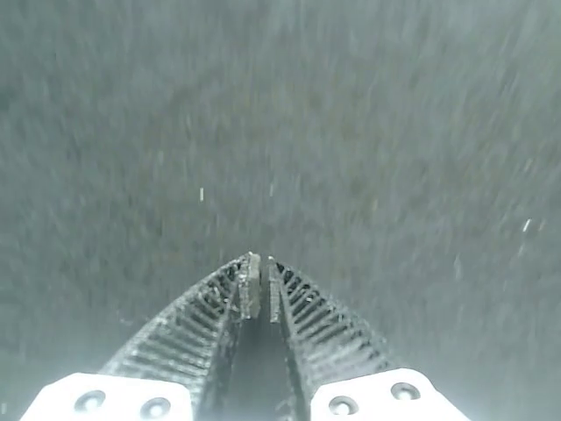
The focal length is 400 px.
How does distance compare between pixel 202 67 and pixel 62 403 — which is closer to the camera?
pixel 62 403

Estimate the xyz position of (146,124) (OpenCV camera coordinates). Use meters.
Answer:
(-0.046, -0.028, 0.139)

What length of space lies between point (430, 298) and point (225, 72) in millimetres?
107

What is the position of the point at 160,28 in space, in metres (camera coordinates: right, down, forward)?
(-0.041, -0.061, 0.140)

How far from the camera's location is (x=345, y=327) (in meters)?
0.101

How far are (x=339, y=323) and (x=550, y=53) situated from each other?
0.123m

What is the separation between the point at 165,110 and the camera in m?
0.140

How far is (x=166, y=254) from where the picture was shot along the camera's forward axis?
0.134 metres

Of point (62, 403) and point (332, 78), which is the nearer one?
point (62, 403)

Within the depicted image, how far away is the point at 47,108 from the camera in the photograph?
0.139m

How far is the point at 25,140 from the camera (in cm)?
13.9

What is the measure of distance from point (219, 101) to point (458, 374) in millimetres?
126

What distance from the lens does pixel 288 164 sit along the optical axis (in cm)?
14.0

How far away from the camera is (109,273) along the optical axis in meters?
0.134

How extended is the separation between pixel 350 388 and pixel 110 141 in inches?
4.38

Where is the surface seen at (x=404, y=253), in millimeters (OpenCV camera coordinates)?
(44, 17, 139)

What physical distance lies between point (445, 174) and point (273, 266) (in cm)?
6.8

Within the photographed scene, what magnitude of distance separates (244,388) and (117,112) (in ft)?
0.339

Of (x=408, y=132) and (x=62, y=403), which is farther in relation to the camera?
(x=408, y=132)

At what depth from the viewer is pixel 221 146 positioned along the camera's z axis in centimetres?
14.0

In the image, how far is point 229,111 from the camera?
140 mm
